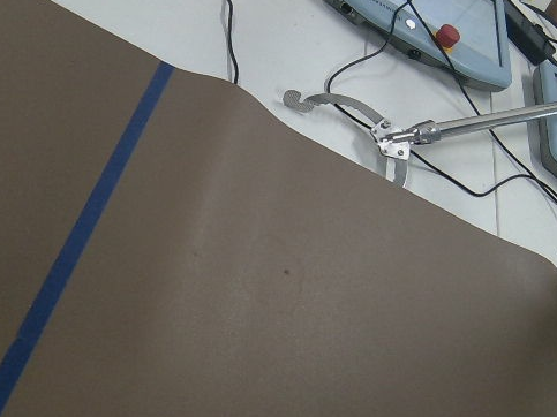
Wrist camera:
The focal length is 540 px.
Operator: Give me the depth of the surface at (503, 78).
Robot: 29.6 in
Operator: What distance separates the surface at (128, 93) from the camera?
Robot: 13.5 in
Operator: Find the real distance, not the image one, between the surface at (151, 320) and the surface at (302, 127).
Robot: 13.2 in
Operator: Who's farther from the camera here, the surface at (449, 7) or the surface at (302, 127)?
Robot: The surface at (449, 7)
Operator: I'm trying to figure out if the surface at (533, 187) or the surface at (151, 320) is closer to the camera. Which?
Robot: The surface at (151, 320)
